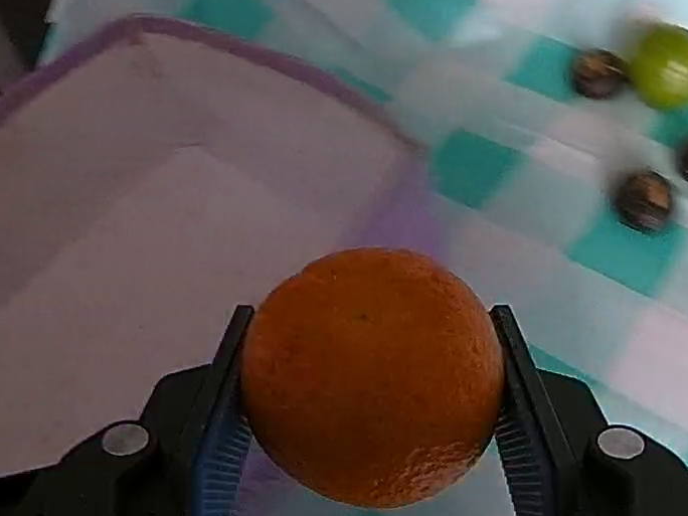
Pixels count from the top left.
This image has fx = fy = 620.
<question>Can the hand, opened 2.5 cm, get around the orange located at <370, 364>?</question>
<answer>no</answer>
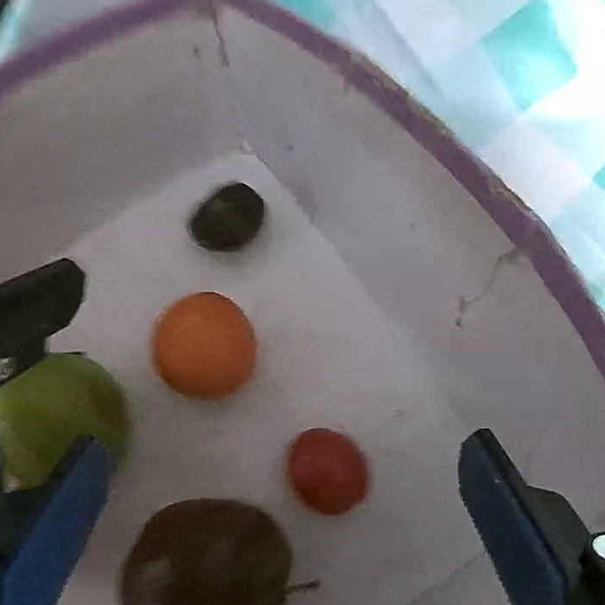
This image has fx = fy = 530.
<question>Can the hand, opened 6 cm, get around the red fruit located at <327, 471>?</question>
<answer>yes</answer>
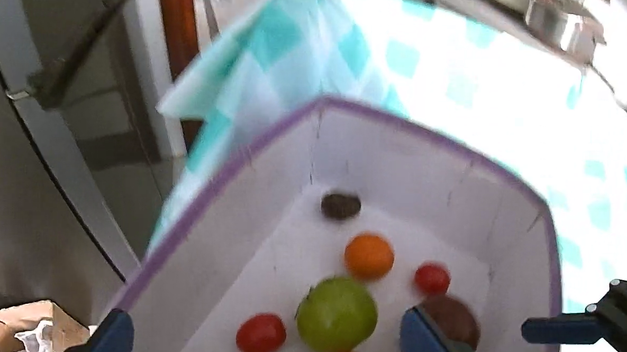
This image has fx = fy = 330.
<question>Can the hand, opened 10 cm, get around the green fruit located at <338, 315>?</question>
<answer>yes</answer>
